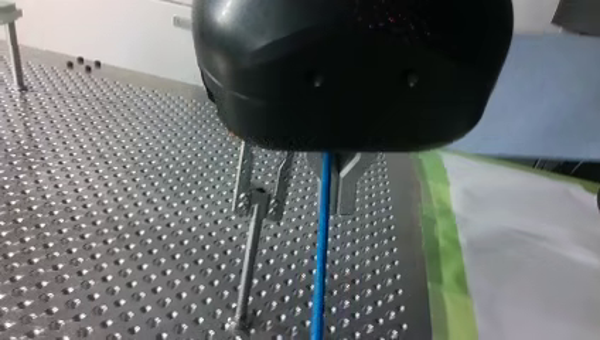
The point at 569,162 vs the point at 542,224: how much deeper into the scene is the first? Measure in mm.
163 mm
Report the depth value at the point at 179,176. Measure in mm.
481 mm
Can you estimate how far the point at 26,115 is from the point at 569,162? Measure in mm.
820 mm
Between the point at 355,241 and the point at 26,115, which is further from where the shot was taken?
the point at 26,115
What's the camera depth reading for the point at 384,167? Measure in mm.
600 mm
The point at 179,176 is how far from the point at 355,241? Measure in mm.
208 mm
How far into the scene is the point at 452,238, counting from the camera? Measure in mm.
482 mm
